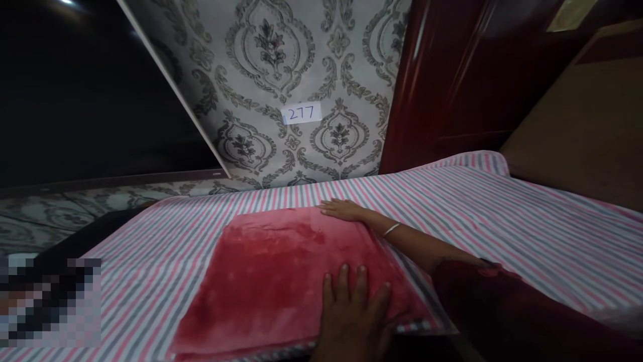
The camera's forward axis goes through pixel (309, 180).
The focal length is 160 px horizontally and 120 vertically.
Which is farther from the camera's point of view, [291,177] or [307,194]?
[291,177]

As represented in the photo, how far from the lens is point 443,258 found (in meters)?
0.25

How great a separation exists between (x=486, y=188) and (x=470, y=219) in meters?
0.24

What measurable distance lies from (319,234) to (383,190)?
353 mm

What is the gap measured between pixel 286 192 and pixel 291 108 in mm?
384

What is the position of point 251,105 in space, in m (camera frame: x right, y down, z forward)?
(-0.180, -0.306, 0.496)

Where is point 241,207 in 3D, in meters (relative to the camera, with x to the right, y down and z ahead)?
(-0.248, 0.124, 0.582)

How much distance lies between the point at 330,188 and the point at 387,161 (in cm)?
28.6

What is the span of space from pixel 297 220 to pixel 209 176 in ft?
1.56

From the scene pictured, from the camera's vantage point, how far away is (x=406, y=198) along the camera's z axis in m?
0.54

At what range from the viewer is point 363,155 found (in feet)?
2.19

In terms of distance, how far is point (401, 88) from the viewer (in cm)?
48.9

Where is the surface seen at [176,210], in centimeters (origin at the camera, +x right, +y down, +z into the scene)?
(-50.7, 14.4, 61.6)

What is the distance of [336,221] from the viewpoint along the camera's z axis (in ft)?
1.37

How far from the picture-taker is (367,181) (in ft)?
2.15

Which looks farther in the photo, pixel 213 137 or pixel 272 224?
pixel 213 137

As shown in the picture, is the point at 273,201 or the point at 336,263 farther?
the point at 273,201

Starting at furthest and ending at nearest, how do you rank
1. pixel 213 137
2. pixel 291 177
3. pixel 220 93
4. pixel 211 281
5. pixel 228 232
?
pixel 291 177, pixel 213 137, pixel 220 93, pixel 228 232, pixel 211 281

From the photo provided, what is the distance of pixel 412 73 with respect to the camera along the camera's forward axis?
1.504ft

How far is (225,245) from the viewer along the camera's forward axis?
0.35 metres

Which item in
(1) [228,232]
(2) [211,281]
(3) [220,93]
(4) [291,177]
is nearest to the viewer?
(2) [211,281]

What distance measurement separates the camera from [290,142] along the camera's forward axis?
1.940ft

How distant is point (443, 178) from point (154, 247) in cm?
100.9
